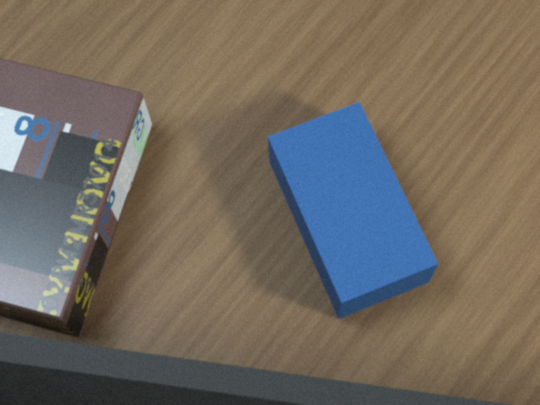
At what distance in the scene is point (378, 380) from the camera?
0.351 meters

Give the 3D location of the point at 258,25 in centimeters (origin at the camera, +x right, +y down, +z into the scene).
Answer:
(-0.5, -7.2, 40.2)

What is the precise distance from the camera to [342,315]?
357 mm

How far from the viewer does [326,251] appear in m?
0.343

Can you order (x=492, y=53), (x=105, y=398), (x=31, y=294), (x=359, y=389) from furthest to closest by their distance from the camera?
(x=492, y=53)
(x=31, y=294)
(x=105, y=398)
(x=359, y=389)

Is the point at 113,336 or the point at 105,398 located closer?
the point at 105,398

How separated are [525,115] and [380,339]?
107 millimetres

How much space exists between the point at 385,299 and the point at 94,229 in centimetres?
10.8

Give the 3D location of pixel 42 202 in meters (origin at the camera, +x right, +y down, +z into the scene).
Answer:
(-0.080, 0.000, 0.346)

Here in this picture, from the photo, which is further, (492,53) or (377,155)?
(492,53)

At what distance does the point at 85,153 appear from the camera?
0.352 m

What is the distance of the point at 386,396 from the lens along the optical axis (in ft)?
0.756

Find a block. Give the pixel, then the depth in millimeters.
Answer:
[350, 210], 348 millimeters

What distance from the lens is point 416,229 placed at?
0.345 m

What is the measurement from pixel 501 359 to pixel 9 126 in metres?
0.196

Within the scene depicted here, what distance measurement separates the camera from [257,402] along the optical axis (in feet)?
0.778

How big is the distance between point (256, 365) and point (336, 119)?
9.4cm

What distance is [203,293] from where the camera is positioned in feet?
1.193
